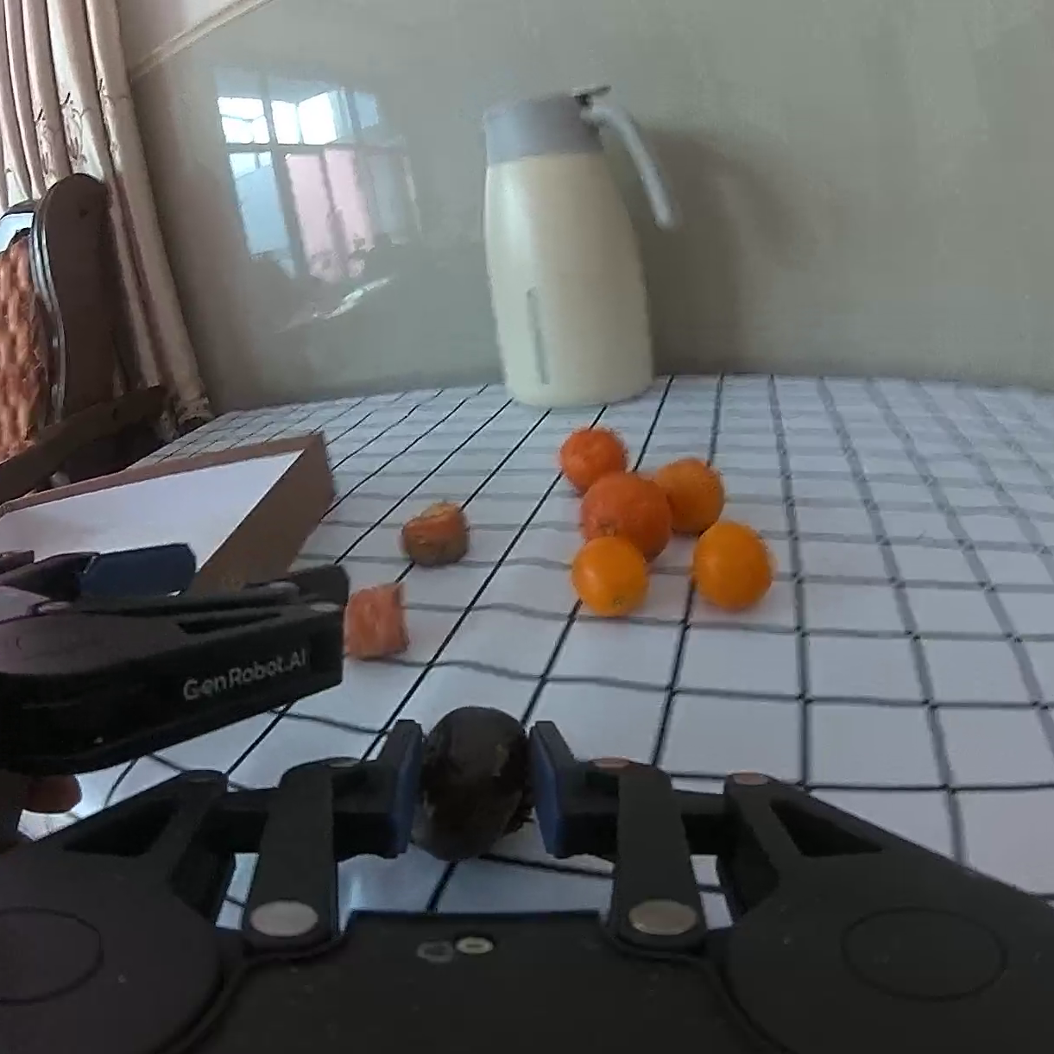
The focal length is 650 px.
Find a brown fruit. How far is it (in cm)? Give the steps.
Location: (436, 536)
Edges: (401, 534), (469, 534)
Size in pixels = 469 − 401 = 68 px
Actual size ≈ 3.4 cm
Depth = focal length × actual size ÷ size in pixels = 650 × 3.4 ÷ 68 = 32.5 cm
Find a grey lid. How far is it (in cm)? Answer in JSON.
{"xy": [536, 127], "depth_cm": 41.2}
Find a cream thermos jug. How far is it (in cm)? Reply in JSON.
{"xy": [565, 271], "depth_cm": 46.2}
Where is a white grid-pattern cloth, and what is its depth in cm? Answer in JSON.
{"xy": [958, 660], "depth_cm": 19.1}
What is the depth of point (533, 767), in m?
0.12
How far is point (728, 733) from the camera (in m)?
0.19
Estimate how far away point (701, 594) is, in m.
0.26
